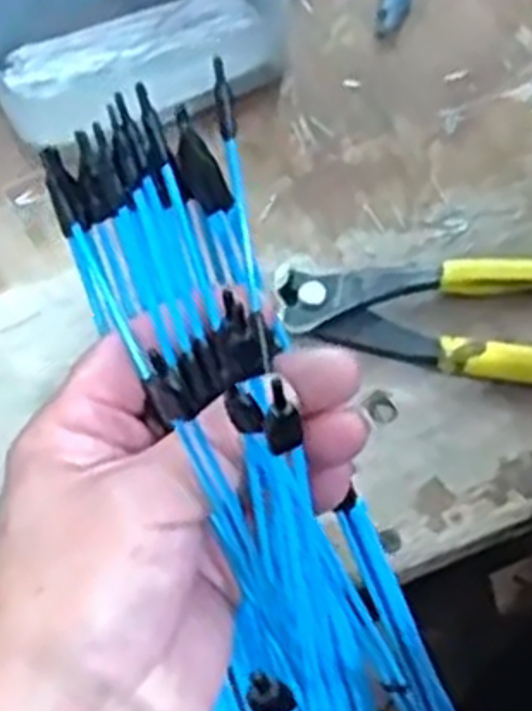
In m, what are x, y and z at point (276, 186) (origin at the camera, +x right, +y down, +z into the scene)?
(0.004, -0.065, 0.464)

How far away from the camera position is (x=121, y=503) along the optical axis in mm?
264

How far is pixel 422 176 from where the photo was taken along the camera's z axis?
470 millimetres

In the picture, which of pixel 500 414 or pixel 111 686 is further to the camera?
pixel 500 414

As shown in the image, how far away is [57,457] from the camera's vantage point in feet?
0.935

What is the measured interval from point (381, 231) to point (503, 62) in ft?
0.337

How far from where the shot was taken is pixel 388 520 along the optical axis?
1.280 ft

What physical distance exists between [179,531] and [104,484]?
21 mm

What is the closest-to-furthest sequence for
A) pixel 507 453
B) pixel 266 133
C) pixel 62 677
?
pixel 62 677 → pixel 507 453 → pixel 266 133

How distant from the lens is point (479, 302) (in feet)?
1.417

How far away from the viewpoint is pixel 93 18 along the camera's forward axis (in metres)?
0.504

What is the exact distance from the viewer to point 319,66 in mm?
498

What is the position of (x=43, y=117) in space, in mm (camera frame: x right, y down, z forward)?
(-88, -93, 468)

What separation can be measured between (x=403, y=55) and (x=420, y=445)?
0.611 feet

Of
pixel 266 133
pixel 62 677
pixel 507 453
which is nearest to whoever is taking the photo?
pixel 62 677

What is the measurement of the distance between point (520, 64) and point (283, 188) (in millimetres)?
120

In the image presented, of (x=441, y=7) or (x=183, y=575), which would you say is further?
(x=441, y=7)

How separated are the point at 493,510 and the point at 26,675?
194 millimetres

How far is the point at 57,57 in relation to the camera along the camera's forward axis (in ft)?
1.591

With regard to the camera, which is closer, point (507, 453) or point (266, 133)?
point (507, 453)

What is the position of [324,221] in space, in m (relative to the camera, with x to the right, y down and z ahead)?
(0.023, -0.051, 0.458)

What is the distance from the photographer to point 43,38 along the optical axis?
49.4 centimetres

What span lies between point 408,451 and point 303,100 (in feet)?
0.535
